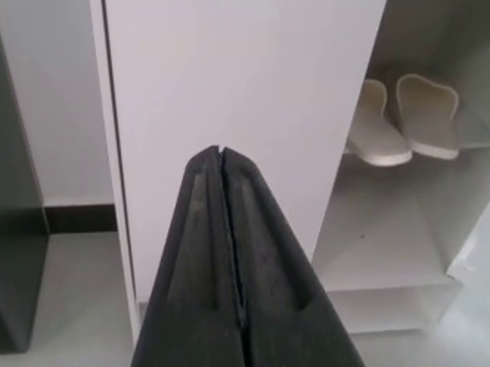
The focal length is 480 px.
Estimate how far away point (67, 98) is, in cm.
75.1
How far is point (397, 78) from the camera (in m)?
0.69
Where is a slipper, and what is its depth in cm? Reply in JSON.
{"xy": [427, 99], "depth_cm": 64.7}
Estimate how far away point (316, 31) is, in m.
0.43
